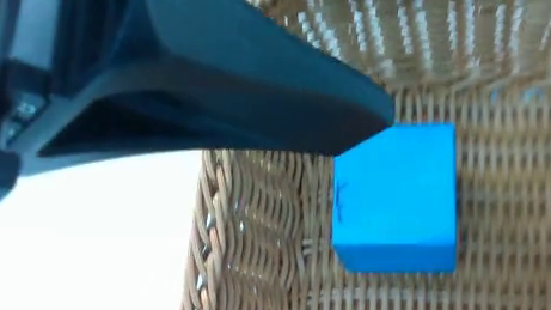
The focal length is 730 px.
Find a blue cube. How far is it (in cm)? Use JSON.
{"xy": [396, 219], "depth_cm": 28.2}
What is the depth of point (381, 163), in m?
0.291
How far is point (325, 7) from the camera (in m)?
0.331
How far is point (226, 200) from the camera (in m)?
0.294
